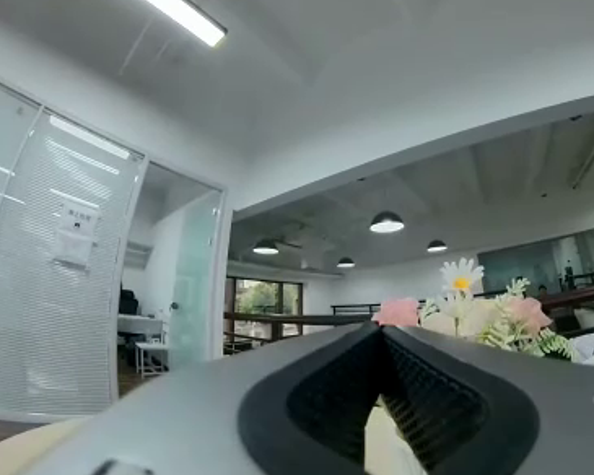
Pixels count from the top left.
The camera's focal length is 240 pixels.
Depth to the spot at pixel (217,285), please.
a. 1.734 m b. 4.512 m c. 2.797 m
c
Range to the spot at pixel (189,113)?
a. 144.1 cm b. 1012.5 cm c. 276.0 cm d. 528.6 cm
c
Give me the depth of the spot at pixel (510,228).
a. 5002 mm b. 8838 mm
a
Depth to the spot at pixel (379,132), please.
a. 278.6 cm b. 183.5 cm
b
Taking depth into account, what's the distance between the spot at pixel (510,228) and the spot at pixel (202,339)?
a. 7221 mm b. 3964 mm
a
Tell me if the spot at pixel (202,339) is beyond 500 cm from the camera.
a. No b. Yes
a
